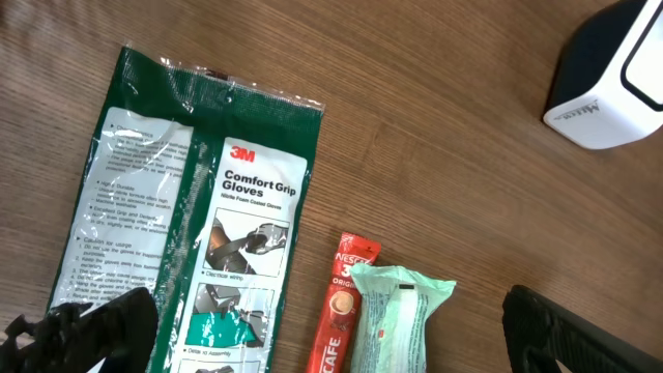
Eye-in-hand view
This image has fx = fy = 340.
1. Is the green packet located at (199, 166) most distant from the left or right edge of the photo?
right
2. From the camera's view, which way, right or left, would the green packet located at (199, 166) need to slide to meet the gripper?
right
